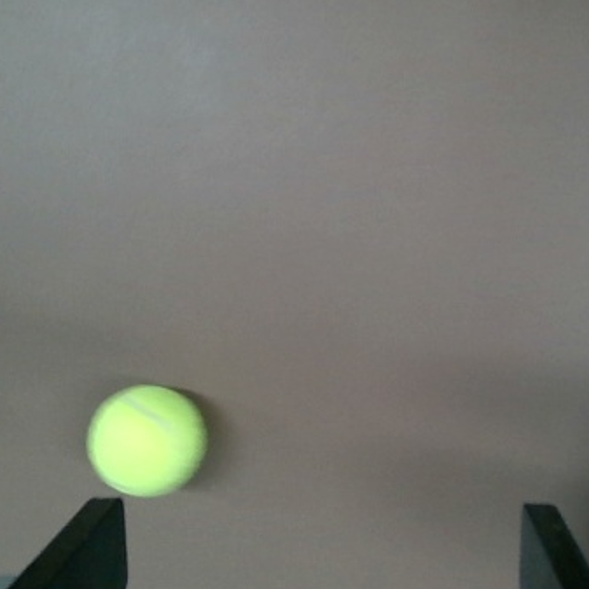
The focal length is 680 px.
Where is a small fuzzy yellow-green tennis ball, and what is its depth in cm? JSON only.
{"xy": [145, 443], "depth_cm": 41.9}
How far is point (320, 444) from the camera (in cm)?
45.3
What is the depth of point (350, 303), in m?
0.443
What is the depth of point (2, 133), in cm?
44.1
